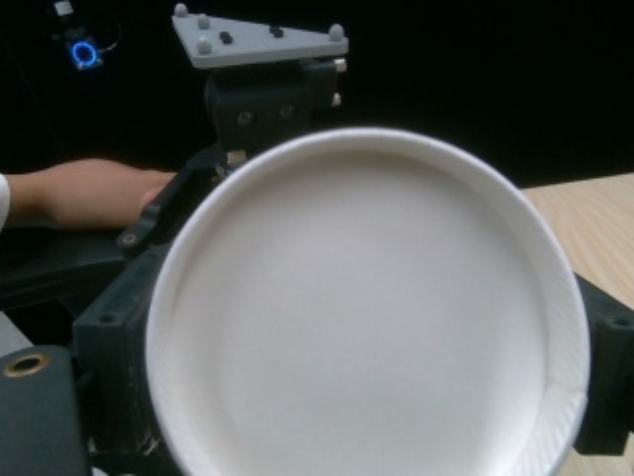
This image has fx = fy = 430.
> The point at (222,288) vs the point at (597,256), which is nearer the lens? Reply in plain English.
The point at (222,288), by the look of it.
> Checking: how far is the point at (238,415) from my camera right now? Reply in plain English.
It's about 7.2 cm away.
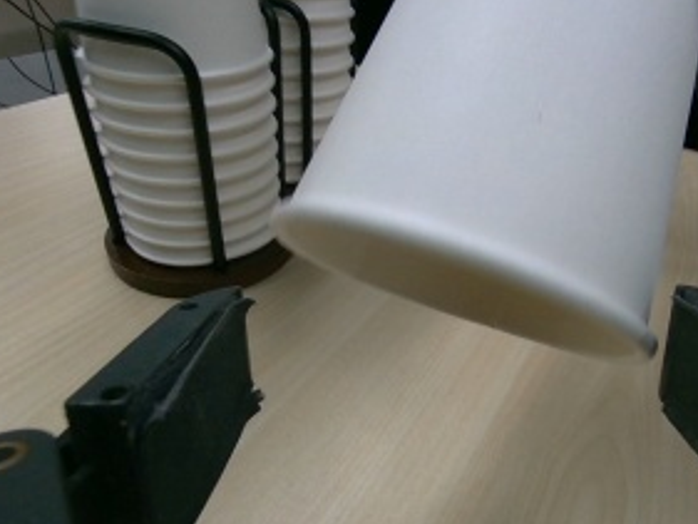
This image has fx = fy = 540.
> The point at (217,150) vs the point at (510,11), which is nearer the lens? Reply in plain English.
The point at (510,11), by the look of it.
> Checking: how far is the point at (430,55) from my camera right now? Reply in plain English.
It's about 8.9 cm away.
